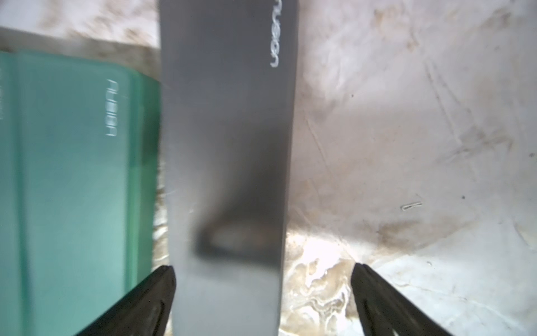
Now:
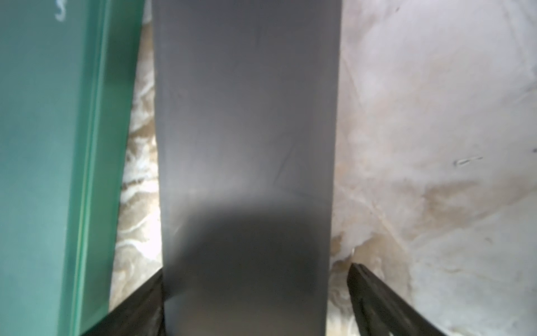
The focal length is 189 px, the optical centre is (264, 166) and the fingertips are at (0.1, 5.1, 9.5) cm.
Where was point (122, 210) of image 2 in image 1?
[155, 245]
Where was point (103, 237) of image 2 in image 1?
[145, 267]
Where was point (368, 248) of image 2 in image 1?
[337, 269]
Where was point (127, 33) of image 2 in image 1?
[153, 128]
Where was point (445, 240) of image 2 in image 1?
[396, 263]
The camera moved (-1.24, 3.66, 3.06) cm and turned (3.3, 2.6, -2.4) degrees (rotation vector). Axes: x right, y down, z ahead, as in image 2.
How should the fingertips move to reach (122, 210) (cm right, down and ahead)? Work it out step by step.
In image 1: (155, 245)
Lens distortion: small, but non-square pixels can throw off triangulation
Depth: about 10.3 cm
Right of the camera: about -7.8 cm
Down from the camera: about 2.2 cm
From the fingertips = (right, down, depth) - fingertips = (-7.8, 2.2, 10.3) - (0.1, 5.1, 9.5) = (-7.9, -2.9, 0.8) cm
If I closed now, would that point be between the fingertips? no
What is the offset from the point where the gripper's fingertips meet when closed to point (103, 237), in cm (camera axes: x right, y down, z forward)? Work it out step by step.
In image 1: (145, 267)
Lens distortion: small, but non-square pixels can throw off triangulation
Depth: about 9.3 cm
Right of the camera: about -8.0 cm
Down from the camera: about 3.2 cm
From the fingertips = (right, down, depth) - fingertips = (-8.0, 3.2, 9.3) - (0.1, 5.1, 9.5) = (-8.1, -1.9, -0.2) cm
If I closed now, would that point be between the fingertips? no
